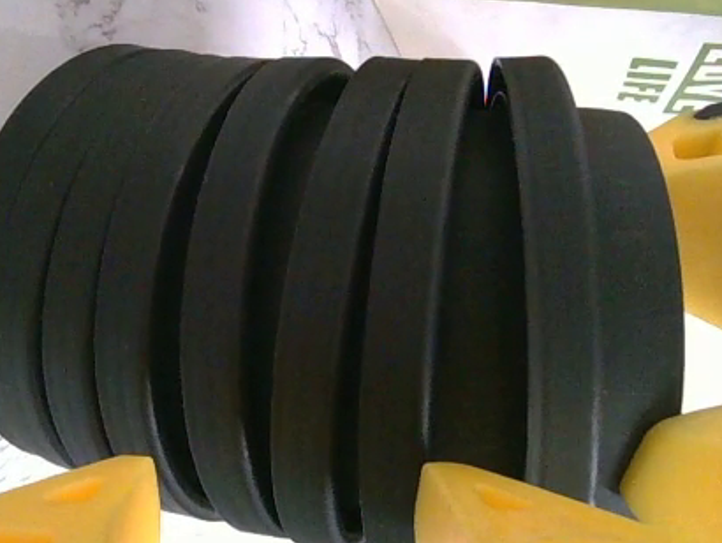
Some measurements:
Please tell me the depth of point (224,117) as seen from the camera. Measure in cm. No need to be exact.
11 centimetres
Depth estimate for point (483,397), please. Measure in cm. No need to be exact.
9 centimetres
If I'm looking through this camera, how far away is point (622,210) in cm? No need to be exact.
10 centimetres
Which is nearer in depth, point (439,175) or point (328,25)?
Point (439,175)
Find the depth of point (115,71). Measure in cm. No need to be exact.
12 centimetres
